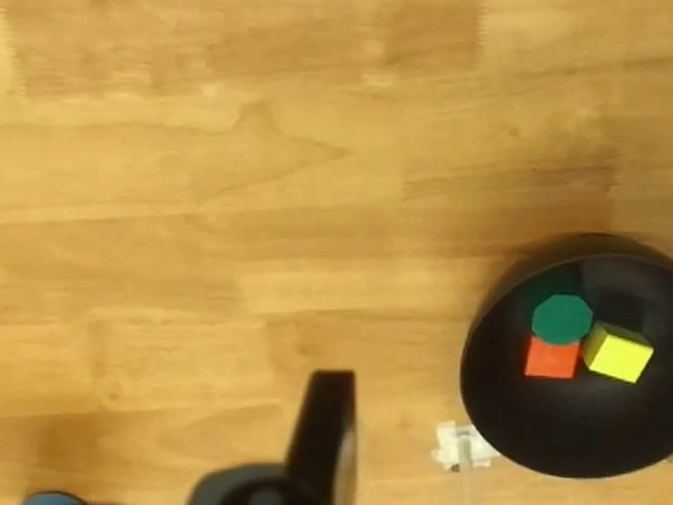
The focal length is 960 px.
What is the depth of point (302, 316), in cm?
65.3
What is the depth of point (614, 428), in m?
0.673
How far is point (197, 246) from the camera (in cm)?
62.5
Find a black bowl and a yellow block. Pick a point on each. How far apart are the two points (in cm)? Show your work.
Black bowl: pixel (586, 428), depth ≈ 67.1 cm
Yellow block: pixel (615, 349), depth ≈ 63.5 cm
Gap across the image ≈ 5.8 cm
Depth gap = 67.1 - 63.5 = 3.6 cm
Total distance = sqrt(gap across the image^2 + depth gap^2) = sqrt(5.8^2 + 3.6^2) = 6.8 cm
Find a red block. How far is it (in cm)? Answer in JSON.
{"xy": [551, 358], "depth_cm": 65.8}
